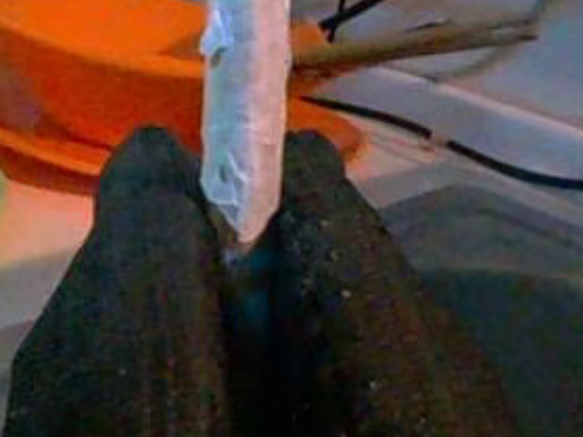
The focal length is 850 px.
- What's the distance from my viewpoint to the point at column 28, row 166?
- 0.339m.
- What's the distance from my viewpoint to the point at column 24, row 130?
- 0.360m.
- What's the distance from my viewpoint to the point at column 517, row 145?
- 0.494m.
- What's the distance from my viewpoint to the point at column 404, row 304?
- 0.069m.
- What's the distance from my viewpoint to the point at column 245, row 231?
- 0.079m.
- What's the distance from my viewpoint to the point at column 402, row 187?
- 0.435m.
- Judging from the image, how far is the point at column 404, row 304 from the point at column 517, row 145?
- 0.444m.
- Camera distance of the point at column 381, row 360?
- 0.065m.
